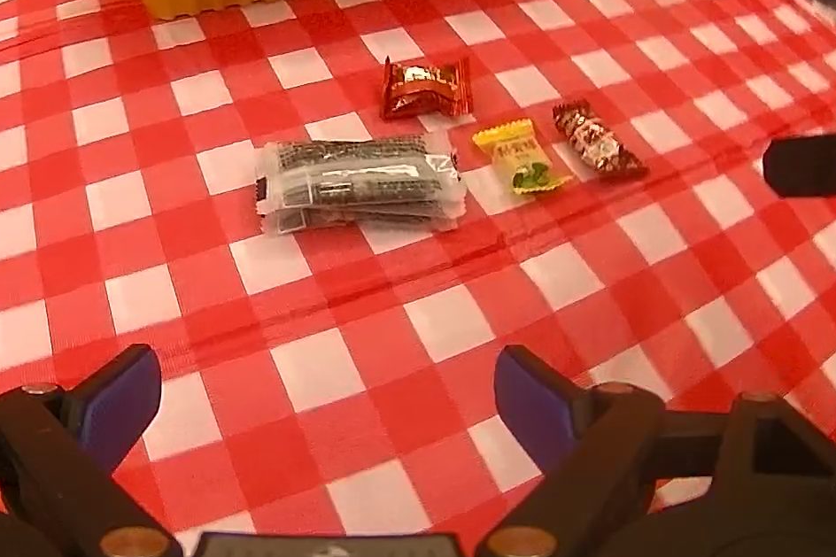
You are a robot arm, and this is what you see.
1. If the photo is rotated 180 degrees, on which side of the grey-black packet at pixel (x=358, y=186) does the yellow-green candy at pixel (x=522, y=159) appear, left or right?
left
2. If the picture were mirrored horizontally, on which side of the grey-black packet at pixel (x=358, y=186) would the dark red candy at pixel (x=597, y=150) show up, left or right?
left
